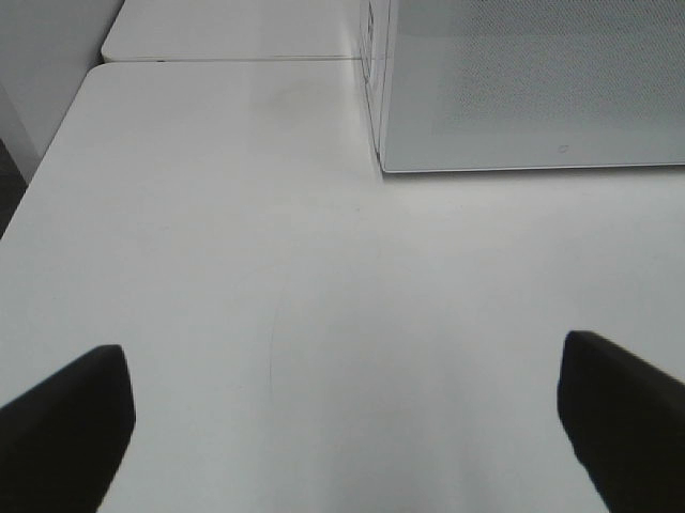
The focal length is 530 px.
For the hand to aim right at the microwave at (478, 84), up or down according to its camera?
up

what's the forward distance to the microwave from the fingertips along the tool axis
Use cm. Spell it out.
thirty-eight centimetres

left or right to line up w/ the microwave?
right

